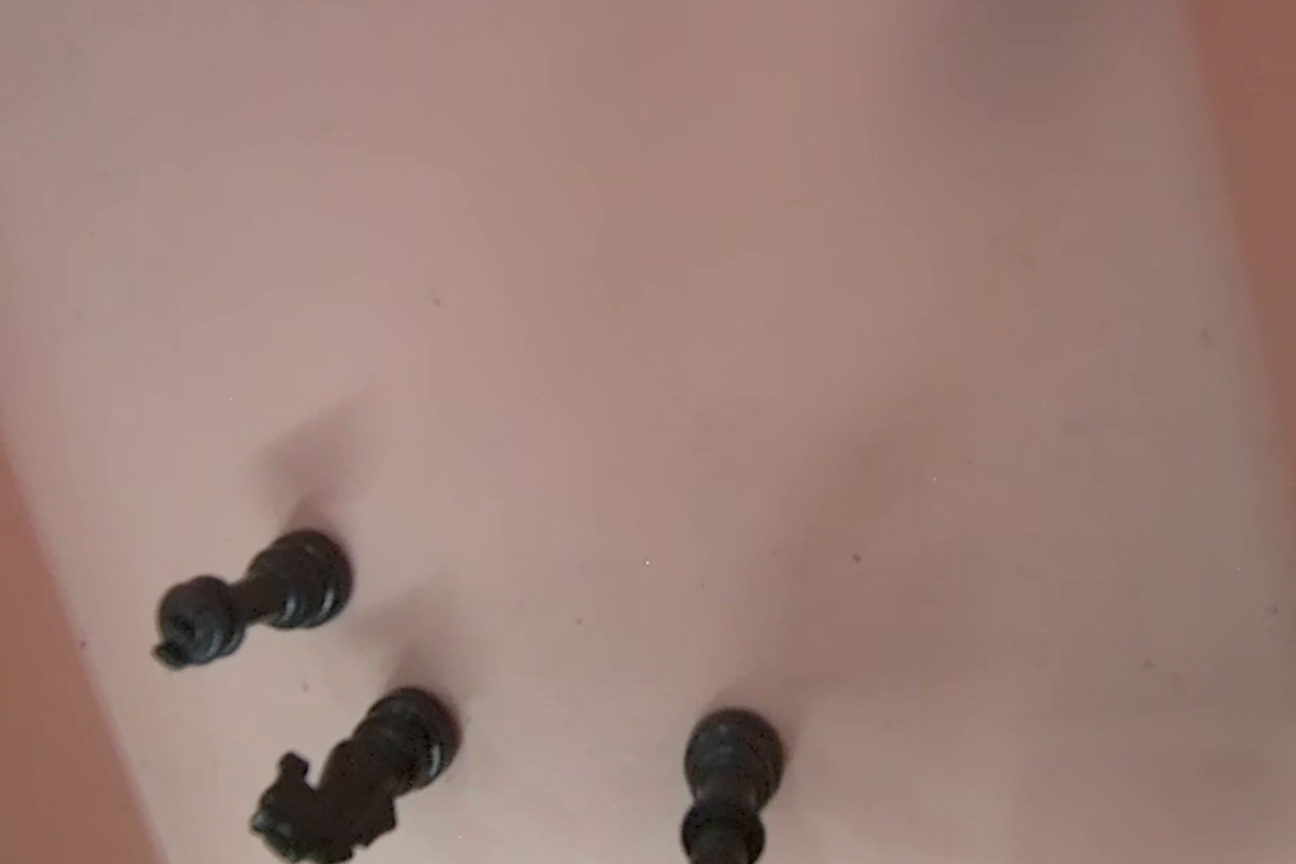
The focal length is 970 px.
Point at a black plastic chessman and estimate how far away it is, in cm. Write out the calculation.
Location: (286, 593)
Edge pixels: (153, 649), (347, 558)
Apparent span = sqrt((347 - 153)^2 + (649 - 558)^2) = 214 px
Real span: about 2.6 cm
Depth = focal length * real span / apparent span = 970 * 2.6 / 214 = 11.8 cm
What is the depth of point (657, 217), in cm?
11.9
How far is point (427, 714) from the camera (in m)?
0.132
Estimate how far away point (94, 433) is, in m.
0.141
